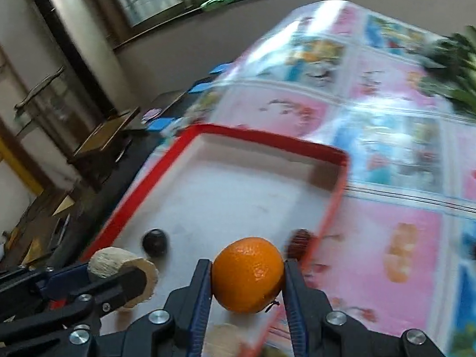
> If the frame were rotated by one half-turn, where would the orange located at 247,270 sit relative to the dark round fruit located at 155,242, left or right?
Left.
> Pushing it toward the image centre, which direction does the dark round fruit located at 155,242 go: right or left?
Right.
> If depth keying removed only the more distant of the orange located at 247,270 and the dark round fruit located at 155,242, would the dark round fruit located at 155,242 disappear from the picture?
Yes.
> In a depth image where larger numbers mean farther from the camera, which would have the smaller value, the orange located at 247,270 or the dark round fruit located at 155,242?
The orange.
